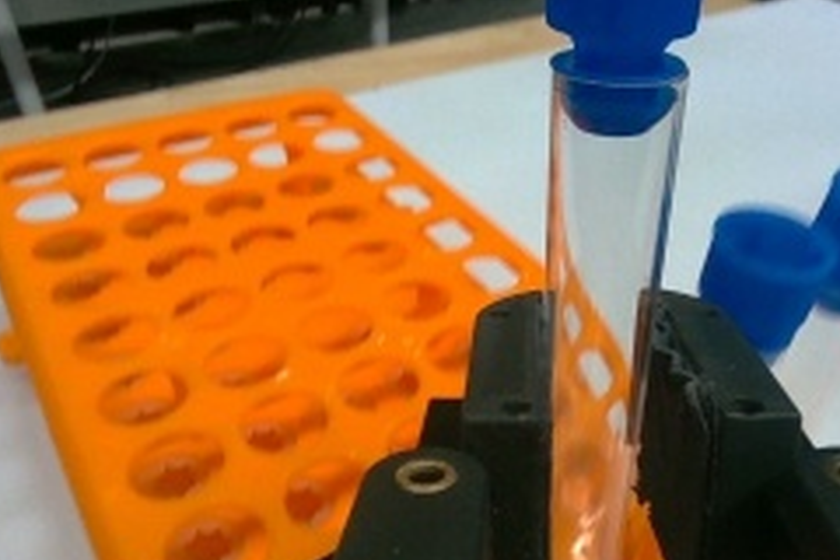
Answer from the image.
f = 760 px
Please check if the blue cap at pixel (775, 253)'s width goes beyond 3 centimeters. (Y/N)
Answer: N
